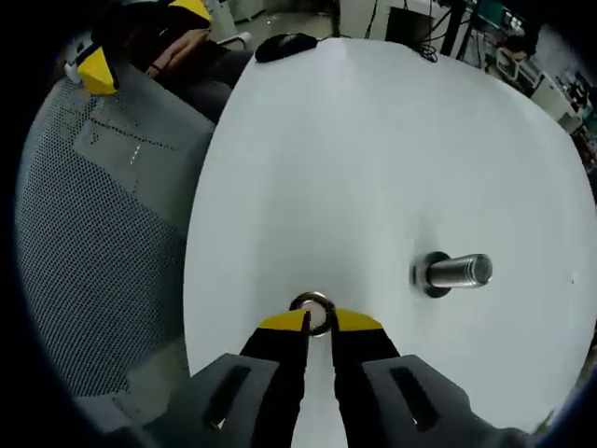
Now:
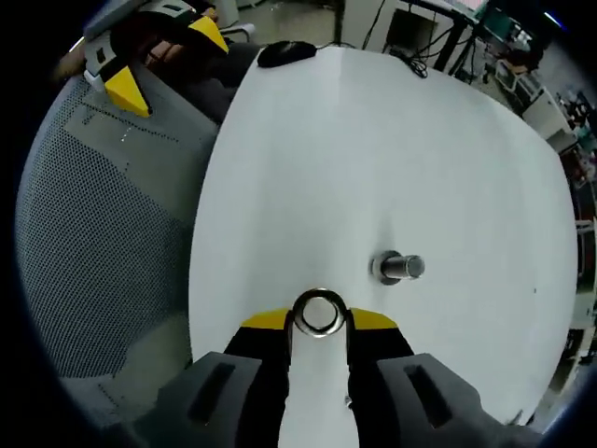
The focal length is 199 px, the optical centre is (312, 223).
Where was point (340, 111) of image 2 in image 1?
[353, 96]
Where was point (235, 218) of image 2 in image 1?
[235, 226]
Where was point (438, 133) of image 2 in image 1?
[461, 117]
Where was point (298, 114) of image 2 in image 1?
[305, 102]
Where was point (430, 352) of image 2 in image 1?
[477, 368]
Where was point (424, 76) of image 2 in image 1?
[435, 60]
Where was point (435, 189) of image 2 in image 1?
[470, 176]
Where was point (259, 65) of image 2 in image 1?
[258, 61]
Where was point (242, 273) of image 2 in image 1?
[246, 294]
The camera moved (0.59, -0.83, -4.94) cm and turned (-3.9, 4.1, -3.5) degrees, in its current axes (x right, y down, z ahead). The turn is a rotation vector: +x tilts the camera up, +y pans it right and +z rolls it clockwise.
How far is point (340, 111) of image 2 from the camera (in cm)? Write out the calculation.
Same point in image 1: (353, 96)
Lens distortion: too large to triangulate
Depth by eye ≈ 24.7 cm
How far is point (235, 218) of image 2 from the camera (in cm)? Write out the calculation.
Same point in image 1: (235, 226)
Lens distortion: small
Corrected for the turn = (235, 226) rotated by (3.9, -4.1, 3.5) degrees = (218, 207)
Disparity in x = 218 - 235 = -17 px
Pixels from centre = 218 - 312 = -94 px
Depth = (focal length × move right - pixels from centre × move ahead) / disparity = (199 × 0.59 - (-94) × (-4.94)) / (-17) = (117.41 - 464.36) / (-17) = -346.95 / (-17) = 20.4 cm
